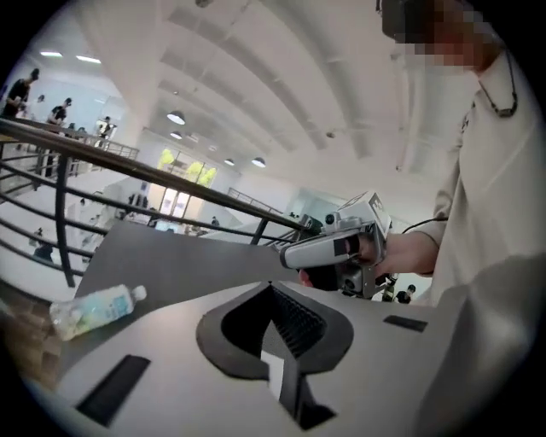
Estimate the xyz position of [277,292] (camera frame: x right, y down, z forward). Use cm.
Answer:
(0.5, 5.9, 9.4)

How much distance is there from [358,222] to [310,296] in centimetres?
14.9

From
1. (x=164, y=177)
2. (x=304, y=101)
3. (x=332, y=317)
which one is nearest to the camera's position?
(x=332, y=317)

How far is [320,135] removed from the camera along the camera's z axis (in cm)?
227.5

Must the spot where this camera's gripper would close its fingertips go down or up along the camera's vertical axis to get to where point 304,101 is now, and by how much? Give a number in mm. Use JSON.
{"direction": "up", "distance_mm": 2035}

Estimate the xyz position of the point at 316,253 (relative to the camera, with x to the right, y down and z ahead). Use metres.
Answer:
(0.052, 0.042, 0.143)

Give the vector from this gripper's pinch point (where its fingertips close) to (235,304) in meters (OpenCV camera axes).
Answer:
(-0.030, 0.000, -0.041)

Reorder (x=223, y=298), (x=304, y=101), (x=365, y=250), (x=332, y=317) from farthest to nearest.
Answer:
1. (x=304, y=101)
2. (x=365, y=250)
3. (x=223, y=298)
4. (x=332, y=317)

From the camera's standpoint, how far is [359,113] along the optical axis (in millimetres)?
1428

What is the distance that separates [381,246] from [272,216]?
3.216 feet

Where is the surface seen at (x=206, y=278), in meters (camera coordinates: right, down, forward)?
(-0.247, 0.230, 0.430)

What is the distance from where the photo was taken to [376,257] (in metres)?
0.160

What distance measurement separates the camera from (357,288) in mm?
162

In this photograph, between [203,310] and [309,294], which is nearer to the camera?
[203,310]

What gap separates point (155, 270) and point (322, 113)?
2.782 meters

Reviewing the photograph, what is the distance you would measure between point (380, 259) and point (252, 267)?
0.626 meters

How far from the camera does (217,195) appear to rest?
0.768m

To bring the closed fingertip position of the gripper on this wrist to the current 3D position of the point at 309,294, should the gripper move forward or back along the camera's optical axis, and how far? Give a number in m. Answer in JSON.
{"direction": "back", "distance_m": 0.028}

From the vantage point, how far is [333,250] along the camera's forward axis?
14.0 cm

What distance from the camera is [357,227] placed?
6.63 inches

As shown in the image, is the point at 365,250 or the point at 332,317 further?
the point at 365,250

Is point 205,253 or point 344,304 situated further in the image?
point 205,253

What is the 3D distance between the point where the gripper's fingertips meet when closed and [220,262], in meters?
0.560

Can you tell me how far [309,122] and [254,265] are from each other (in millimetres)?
2663

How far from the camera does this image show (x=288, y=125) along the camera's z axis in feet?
7.813

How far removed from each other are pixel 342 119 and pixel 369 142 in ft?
2.177

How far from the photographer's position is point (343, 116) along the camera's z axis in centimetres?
164.5
